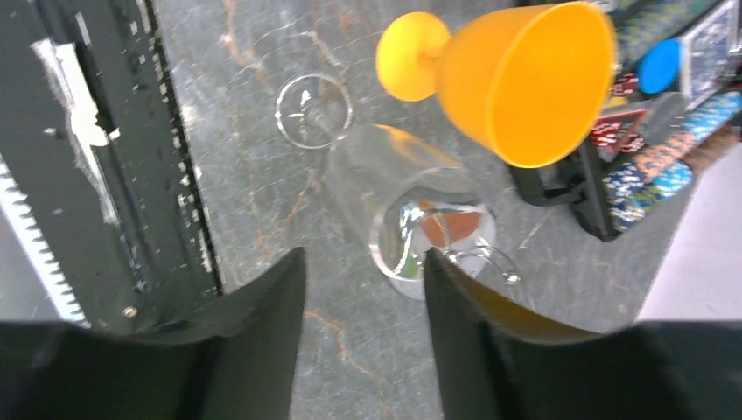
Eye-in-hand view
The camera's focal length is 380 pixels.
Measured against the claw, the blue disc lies right.
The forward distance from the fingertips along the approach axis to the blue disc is 25.6cm.
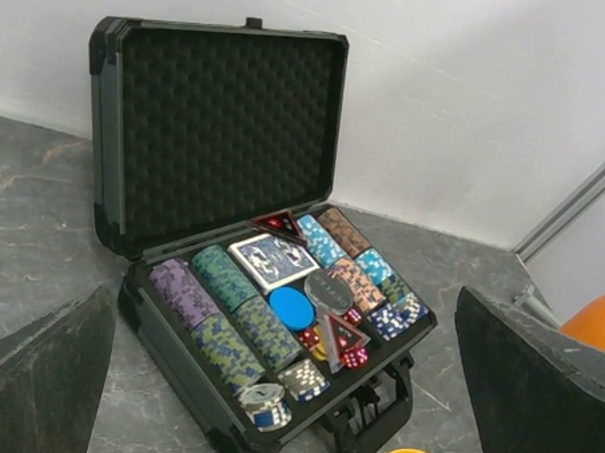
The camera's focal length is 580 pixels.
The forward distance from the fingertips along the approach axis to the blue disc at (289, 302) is 23.6cm.
